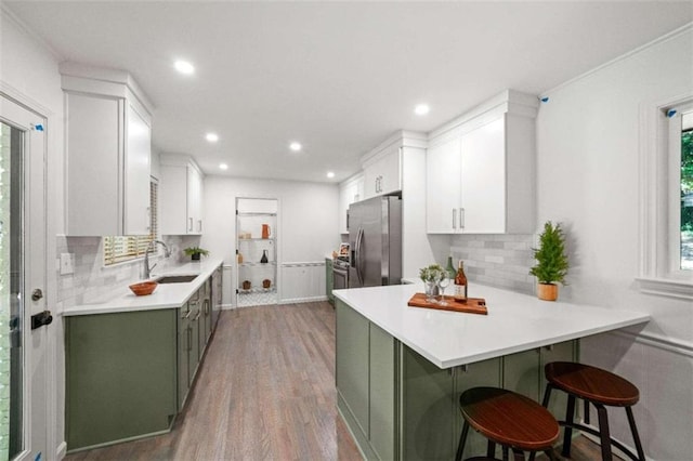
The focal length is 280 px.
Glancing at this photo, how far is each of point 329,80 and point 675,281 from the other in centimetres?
238

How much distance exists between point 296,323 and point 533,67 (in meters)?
4.13

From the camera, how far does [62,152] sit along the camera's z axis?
5.82 ft

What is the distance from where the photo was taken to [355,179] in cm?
513

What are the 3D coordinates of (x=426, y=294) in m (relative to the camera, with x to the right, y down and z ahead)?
(0.57, 0.46, 2.02)

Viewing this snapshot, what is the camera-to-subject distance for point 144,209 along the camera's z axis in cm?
224

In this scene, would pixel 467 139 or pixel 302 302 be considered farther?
pixel 302 302

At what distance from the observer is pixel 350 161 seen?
14.1 feet

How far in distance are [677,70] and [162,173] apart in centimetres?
485

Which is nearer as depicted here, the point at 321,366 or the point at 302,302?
the point at 321,366

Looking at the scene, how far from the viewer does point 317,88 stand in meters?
2.12

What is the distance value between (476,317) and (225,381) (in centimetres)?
235

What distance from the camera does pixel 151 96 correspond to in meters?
2.24

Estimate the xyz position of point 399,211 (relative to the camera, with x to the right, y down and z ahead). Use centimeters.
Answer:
(58, -21, 311)

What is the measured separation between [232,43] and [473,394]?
7.45ft

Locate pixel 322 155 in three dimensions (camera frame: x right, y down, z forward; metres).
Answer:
(-0.34, -1.06, 3.94)

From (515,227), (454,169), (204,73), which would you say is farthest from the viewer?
(454,169)

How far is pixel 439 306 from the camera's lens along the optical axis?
179 centimetres

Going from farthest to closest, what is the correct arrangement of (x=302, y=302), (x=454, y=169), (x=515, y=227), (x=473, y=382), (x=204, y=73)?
(x=302, y=302) > (x=454, y=169) > (x=515, y=227) > (x=204, y=73) > (x=473, y=382)

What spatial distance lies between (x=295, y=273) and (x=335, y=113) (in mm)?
3770

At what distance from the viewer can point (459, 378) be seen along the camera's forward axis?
59.4 inches

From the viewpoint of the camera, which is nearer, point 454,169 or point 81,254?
point 81,254

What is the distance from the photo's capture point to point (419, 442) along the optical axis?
1428 millimetres
